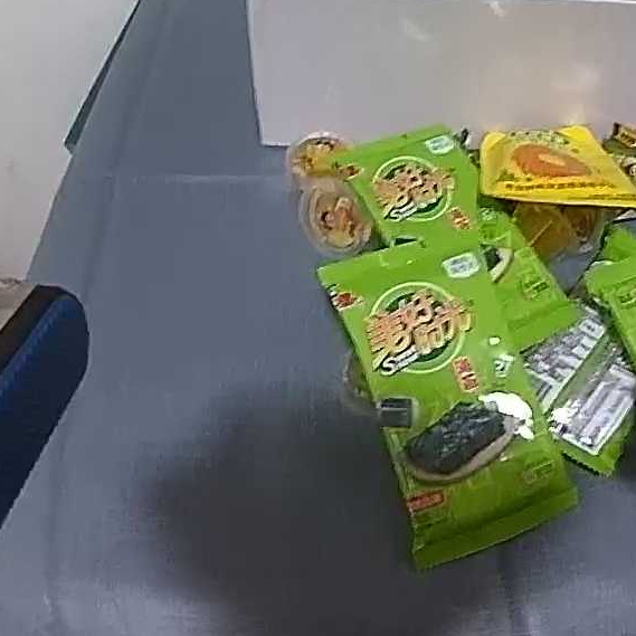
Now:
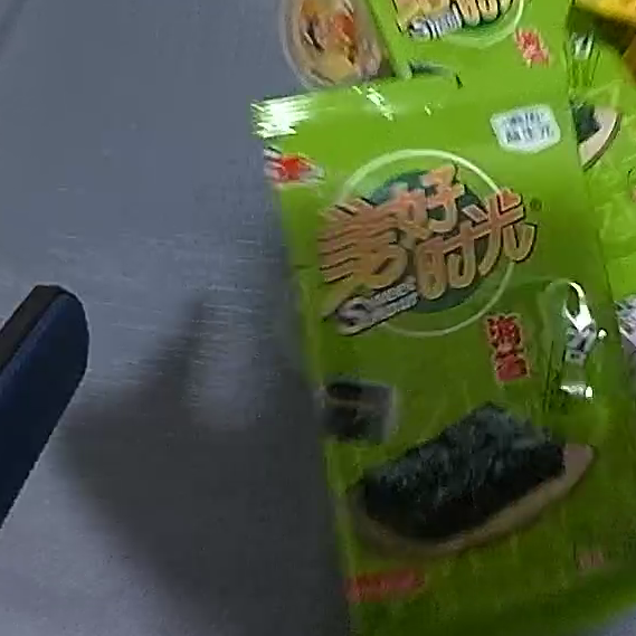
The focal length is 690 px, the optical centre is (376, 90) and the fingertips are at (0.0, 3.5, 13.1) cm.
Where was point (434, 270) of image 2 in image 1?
[425, 340]
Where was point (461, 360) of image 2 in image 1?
[443, 383]
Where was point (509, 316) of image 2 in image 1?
[465, 359]
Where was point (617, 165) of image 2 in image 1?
[513, 278]
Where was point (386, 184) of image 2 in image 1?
[394, 301]
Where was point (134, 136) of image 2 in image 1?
[219, 294]
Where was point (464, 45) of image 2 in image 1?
[419, 221]
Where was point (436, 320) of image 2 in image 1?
[429, 364]
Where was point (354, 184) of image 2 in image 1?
[379, 303]
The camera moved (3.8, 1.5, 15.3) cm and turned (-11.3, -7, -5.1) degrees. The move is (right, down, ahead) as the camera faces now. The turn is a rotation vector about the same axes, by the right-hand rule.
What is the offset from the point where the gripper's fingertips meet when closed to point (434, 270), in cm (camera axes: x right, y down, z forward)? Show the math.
In image 1: (425, 340)
Lens distortion: too large to triangulate
Depth by eye ≈ 14.6 cm
Right of the camera = (x - centre x) × depth / focal length = (434 - 376) × 14.6 / 690 = 1.2 cm
Down from the camera = (y - centre y) × depth / focal length = (270 - 90) × 14.6 / 690 = 3.8 cm
From the fingertips = (right, down, depth) - fingertips = (1.2, 3.8, 14.6) - (0.0, 3.5, 13.1) = (1.2, 0.3, 1.5) cm
Between the fingers? maybe
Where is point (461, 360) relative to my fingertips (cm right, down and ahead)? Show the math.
In image 1: (443, 383)
Lens distortion: too large to triangulate
Depth by eye ≈ 13.9 cm
Right of the camera ≈ 1.8 cm
Down from the camera ≈ 5.8 cm
From the fingertips = (right, down, depth) - fingertips = (1.8, 5.8, 13.9) - (0.0, 3.5, 13.1) = (1.8, 2.3, 0.8) cm
Between the fingers? no
